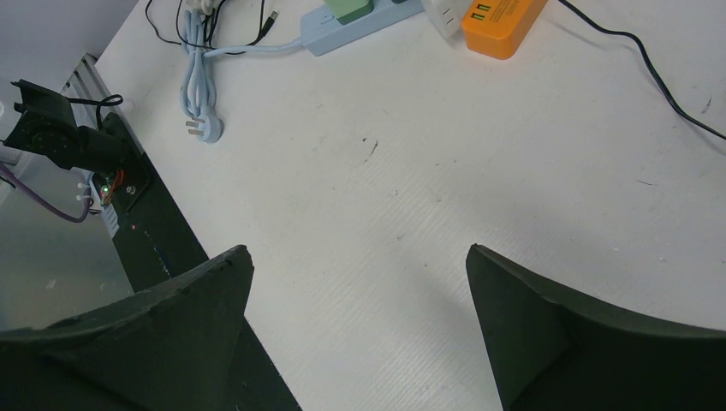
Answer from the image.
### Report the distance the orange power strip near (497, 21) lies ahead of the fingertips along the gripper's heading. (in metres) Leave out the unit.
0.237

### Looking down from my wrist, is the orange power strip near (497, 21) off to my left? (yes/no)
No

### Given the gripper's current pointing direction, how far ahead of the fingertips is the light blue socket block near (326, 34), in metres? Leave out the unit.
0.324

### How much lateral travel brings the tool tip in line with the light blue socket block near (326, 34), in metres? Leave out the unit. Positive means right.
-0.040

